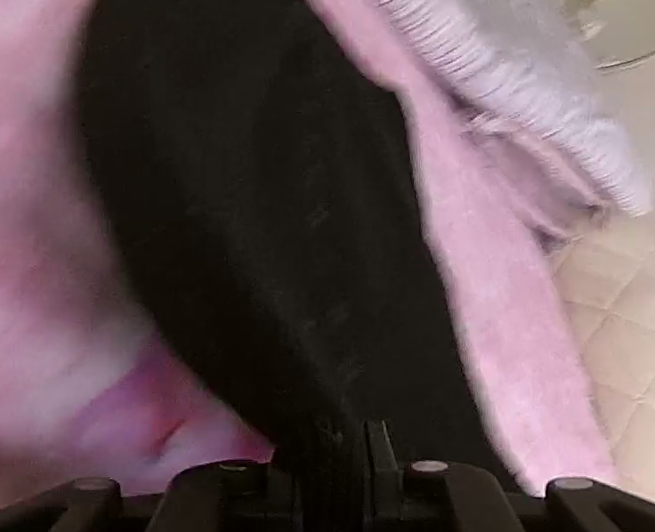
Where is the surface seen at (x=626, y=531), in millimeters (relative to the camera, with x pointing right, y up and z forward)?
(41, -36, 80)

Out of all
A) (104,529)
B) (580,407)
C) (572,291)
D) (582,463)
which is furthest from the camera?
(572,291)

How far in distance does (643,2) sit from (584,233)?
0.970 m

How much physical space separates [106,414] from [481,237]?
79.0 cm

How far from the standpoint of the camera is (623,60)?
5.683ft

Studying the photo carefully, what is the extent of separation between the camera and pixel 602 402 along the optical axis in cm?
118.4

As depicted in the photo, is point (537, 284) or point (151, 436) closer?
point (151, 436)

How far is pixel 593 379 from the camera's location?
121.7cm

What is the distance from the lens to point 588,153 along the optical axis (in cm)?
118.7

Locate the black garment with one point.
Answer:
(263, 170)

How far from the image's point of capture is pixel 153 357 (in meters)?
0.249

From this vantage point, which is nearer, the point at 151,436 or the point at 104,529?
the point at 104,529

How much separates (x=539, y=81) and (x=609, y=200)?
0.348m

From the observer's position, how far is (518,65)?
3.530 ft

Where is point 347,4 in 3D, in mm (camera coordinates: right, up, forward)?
(25, 343, 827)

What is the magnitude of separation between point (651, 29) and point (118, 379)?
1.978 metres

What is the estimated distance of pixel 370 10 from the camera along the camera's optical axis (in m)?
0.930

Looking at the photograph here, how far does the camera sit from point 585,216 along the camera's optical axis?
53.48 inches
